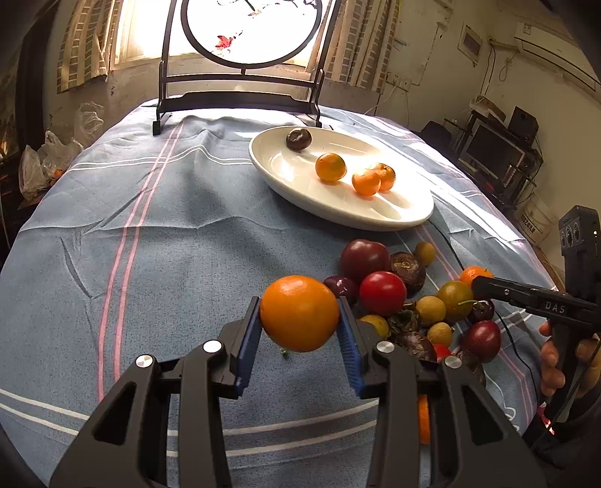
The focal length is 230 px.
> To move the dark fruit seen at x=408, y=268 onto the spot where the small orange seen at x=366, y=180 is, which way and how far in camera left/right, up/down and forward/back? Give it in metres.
Left: 0.013 meters, up: 0.099 meters, forward: 0.079 meters.
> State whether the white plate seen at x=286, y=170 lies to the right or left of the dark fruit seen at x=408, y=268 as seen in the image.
Left.
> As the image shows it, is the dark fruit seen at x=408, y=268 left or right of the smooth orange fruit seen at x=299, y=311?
Right.
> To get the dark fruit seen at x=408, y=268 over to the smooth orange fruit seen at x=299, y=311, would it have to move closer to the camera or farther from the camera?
Closer.
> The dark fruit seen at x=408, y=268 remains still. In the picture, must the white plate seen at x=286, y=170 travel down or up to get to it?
Down.
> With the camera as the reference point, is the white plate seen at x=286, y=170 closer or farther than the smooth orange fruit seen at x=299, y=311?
Farther.
